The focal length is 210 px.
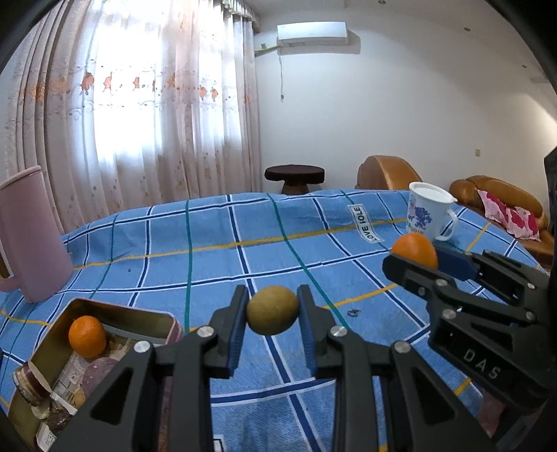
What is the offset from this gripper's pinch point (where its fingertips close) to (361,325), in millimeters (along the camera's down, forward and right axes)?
(54, 59, 91)

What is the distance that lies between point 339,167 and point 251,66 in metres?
1.564

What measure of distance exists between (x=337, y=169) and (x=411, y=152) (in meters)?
0.944

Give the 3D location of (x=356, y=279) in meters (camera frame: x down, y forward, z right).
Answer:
(0.053, 0.256, 0.108)

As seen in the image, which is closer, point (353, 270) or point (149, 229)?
point (353, 270)

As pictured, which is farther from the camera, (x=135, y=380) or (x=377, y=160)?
(x=377, y=160)

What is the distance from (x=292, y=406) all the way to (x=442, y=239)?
0.384 metres

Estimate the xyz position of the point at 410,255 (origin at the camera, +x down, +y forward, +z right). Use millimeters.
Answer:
(11, 118, 91)

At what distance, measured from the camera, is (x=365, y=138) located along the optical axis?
80.82 inches

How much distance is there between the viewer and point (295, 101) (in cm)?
208.2

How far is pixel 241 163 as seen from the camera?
2.012 meters

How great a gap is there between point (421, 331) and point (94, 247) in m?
0.523

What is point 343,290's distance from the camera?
23.8 centimetres

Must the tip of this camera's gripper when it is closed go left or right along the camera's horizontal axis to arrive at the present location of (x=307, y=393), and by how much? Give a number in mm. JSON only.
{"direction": "right", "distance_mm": 27}

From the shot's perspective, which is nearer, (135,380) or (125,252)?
(135,380)

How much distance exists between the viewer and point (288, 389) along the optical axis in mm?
136

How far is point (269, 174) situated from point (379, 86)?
1.658 meters

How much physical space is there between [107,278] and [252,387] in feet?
0.906

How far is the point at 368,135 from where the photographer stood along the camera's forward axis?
2030mm

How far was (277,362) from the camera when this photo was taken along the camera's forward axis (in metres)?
0.160

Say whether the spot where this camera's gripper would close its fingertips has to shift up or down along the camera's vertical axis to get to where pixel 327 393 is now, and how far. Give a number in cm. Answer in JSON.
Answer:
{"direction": "down", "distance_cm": 8.7}

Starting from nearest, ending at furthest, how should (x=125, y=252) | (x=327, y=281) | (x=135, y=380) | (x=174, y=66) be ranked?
1. (x=135, y=380)
2. (x=327, y=281)
3. (x=125, y=252)
4. (x=174, y=66)

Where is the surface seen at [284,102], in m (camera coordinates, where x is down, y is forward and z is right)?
(-1.581, 2.117, 0.137)

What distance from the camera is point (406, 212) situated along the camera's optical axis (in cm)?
40.3

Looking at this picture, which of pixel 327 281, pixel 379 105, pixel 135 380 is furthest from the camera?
pixel 379 105

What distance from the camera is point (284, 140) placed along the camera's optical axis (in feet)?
7.616

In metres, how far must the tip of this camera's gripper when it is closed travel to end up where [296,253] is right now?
0.188
